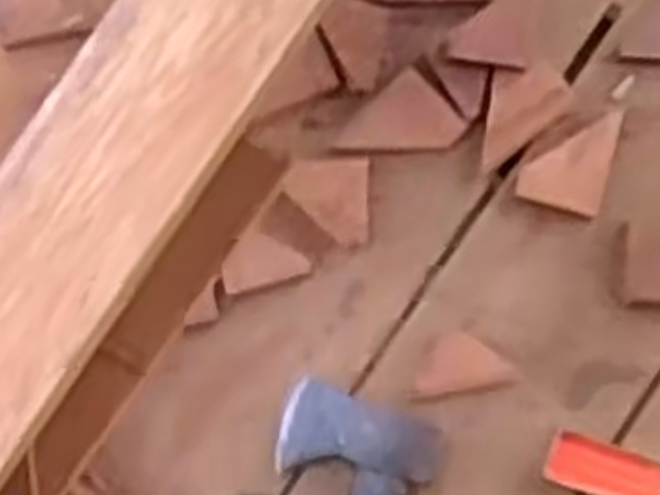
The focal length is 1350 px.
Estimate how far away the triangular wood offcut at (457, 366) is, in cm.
101.4
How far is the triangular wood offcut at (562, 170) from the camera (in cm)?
102.7
